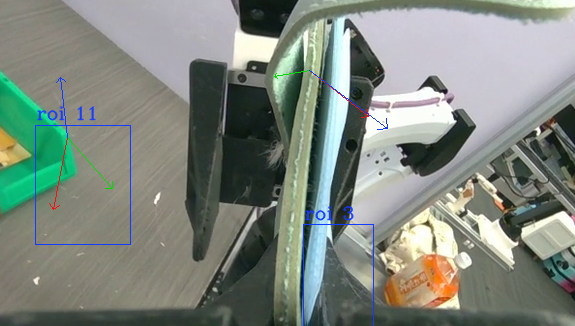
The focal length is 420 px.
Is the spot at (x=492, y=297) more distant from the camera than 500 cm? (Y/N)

N

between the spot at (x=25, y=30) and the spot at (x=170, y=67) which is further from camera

spot at (x=170, y=67)

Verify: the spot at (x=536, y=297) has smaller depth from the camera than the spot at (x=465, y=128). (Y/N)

N

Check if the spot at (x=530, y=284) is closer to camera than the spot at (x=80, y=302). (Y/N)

N

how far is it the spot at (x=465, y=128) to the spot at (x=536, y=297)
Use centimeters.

436.8

